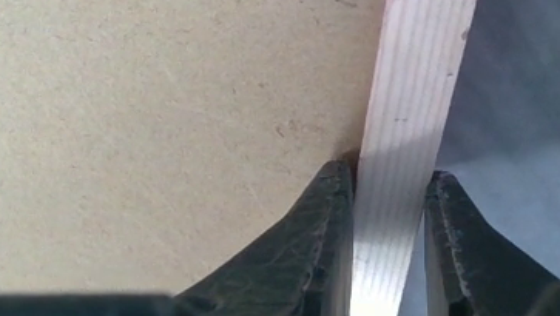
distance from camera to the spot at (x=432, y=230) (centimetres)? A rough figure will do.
Approx. 11 centimetres.

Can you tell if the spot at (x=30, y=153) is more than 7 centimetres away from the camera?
Yep.

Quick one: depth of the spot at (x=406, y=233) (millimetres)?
Approx. 144 millimetres.

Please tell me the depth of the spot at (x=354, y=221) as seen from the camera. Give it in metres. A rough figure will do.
Approx. 0.14 metres.

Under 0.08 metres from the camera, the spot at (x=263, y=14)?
Nope.

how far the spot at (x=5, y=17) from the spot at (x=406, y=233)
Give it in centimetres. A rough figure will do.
Approx. 10 centimetres.

